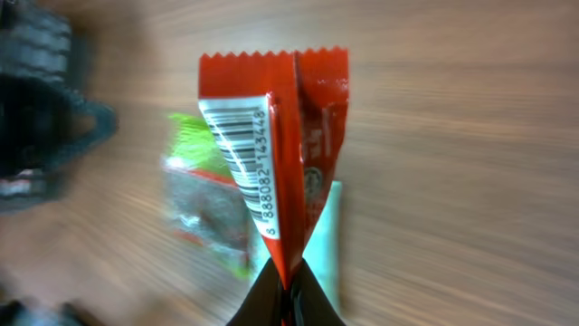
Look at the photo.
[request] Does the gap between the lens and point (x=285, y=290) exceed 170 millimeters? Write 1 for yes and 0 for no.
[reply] 0
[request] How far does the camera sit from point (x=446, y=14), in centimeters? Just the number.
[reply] 23.8
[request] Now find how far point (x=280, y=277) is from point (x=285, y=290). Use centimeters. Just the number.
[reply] 0.3
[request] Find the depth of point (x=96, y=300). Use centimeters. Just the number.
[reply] 46.0
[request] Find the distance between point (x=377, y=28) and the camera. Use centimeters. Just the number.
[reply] 26.6
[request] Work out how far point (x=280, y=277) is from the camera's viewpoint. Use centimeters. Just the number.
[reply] 7.4
